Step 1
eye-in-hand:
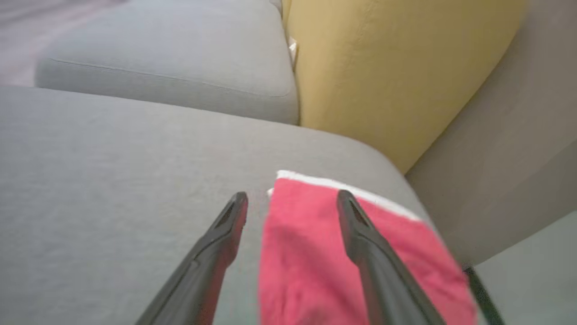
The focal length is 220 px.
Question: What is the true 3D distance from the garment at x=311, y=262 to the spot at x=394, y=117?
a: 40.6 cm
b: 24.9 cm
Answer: a

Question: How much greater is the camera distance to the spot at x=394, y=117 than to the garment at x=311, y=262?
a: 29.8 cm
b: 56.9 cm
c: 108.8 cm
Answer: a

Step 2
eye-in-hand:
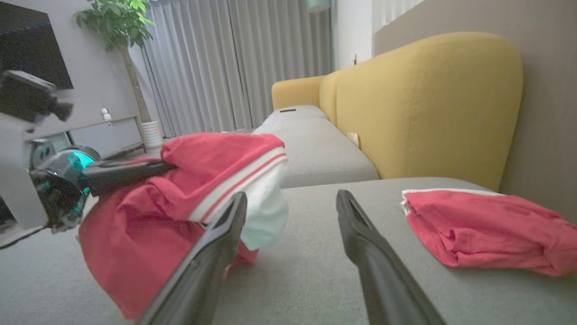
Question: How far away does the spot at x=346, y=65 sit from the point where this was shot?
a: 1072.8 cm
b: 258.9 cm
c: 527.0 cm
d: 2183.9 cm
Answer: b

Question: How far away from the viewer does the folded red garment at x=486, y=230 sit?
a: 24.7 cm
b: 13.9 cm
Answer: a

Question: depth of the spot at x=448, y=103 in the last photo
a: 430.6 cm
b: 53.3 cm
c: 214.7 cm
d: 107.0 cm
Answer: b

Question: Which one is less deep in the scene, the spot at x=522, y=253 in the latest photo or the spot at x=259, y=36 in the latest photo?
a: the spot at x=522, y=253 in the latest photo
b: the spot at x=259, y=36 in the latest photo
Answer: a

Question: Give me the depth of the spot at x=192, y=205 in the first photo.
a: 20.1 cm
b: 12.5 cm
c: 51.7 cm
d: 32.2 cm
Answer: a

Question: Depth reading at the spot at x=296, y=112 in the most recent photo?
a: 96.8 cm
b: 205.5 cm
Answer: b

